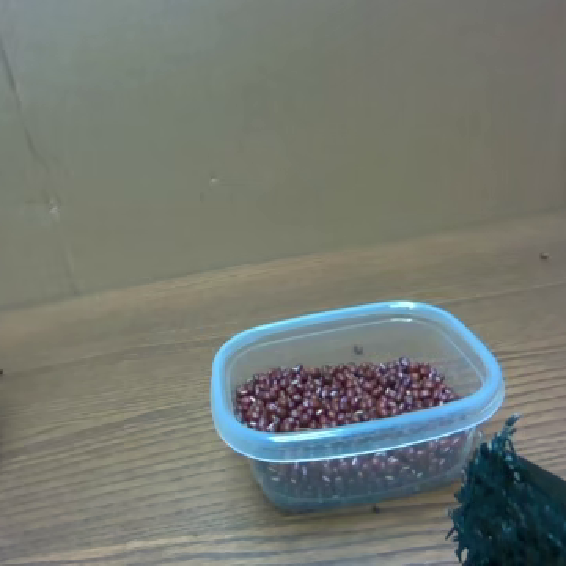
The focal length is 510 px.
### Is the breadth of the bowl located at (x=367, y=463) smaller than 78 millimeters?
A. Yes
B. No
B.

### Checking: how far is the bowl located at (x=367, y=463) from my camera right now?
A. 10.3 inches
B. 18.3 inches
A.

